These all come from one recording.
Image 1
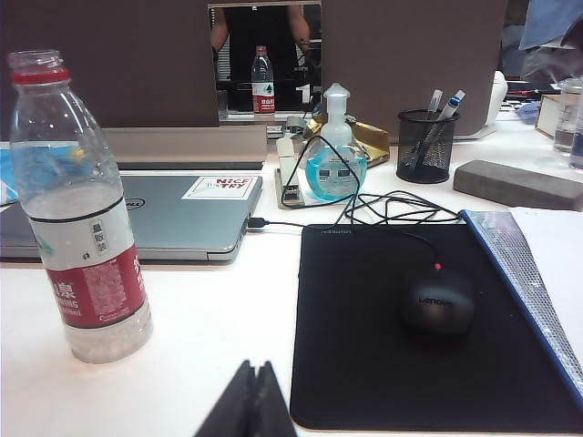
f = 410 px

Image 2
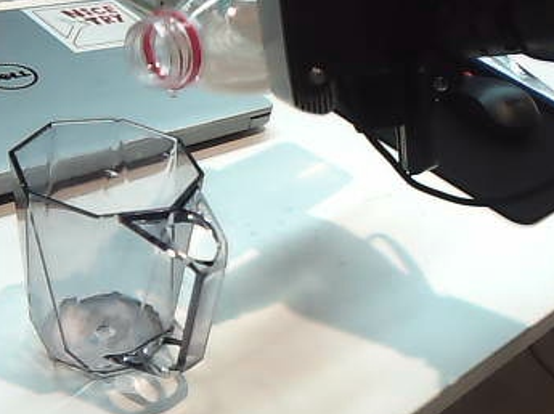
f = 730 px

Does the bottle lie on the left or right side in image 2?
left

